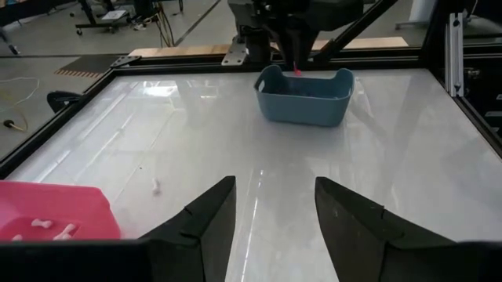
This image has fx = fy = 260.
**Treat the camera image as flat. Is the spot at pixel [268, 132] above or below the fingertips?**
The spot at pixel [268, 132] appears above the fingertips in the camera image.

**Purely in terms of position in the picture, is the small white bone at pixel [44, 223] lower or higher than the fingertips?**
The small white bone at pixel [44, 223] is lower in the picture.

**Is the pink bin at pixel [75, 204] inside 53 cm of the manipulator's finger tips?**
yes

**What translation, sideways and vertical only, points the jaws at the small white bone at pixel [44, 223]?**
Jog 27.2 cm to the left and 14.6 cm down.

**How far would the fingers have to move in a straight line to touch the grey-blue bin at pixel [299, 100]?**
About 29.1 cm straight-line.

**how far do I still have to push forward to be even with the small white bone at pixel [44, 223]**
Approximately 16.3 cm.

